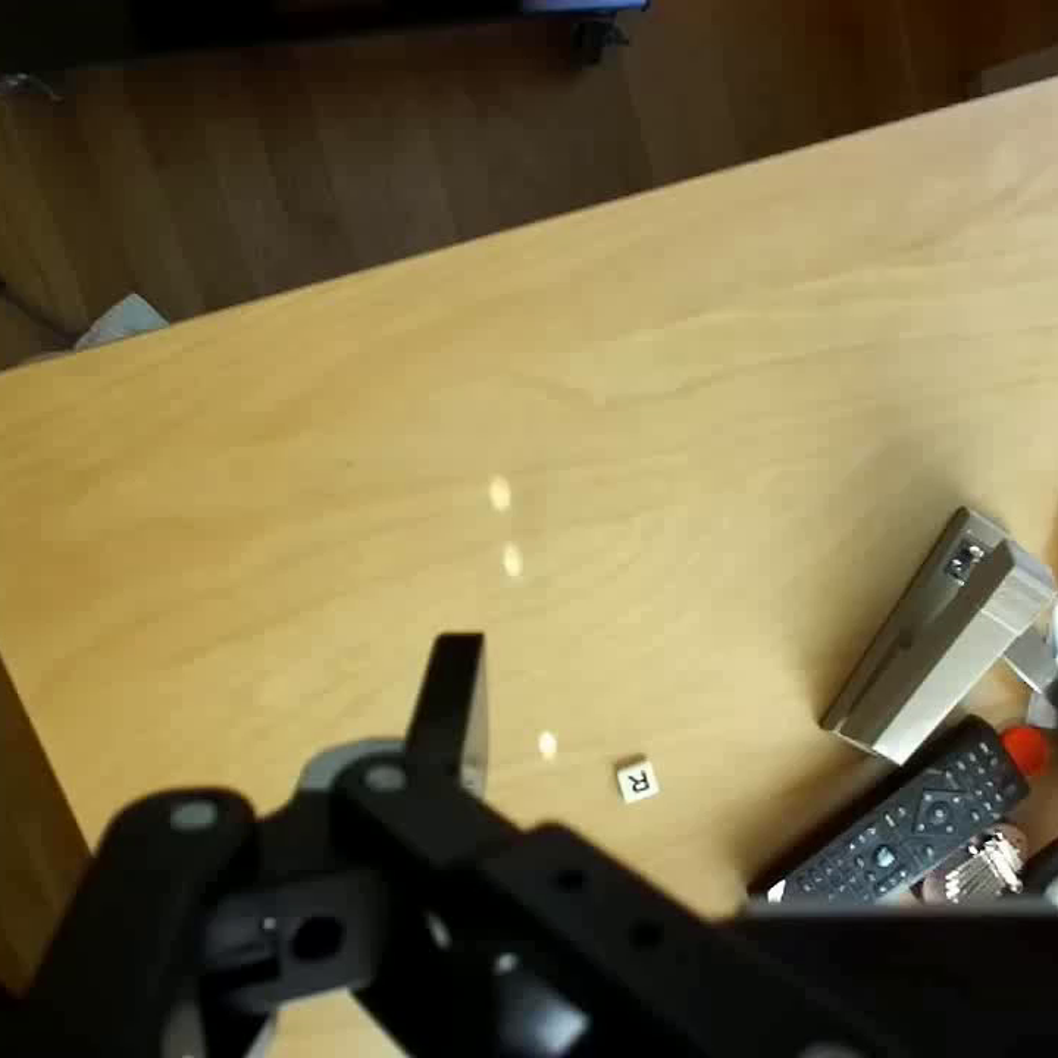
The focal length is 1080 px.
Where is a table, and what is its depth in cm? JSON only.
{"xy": [291, 441], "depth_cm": 49.7}
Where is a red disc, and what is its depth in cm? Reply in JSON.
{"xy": [1027, 748], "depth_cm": 61.1}
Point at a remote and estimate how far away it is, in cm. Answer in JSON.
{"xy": [901, 826], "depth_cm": 57.7}
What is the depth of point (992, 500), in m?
0.574
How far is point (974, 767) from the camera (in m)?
0.587
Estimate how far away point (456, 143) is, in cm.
121.3
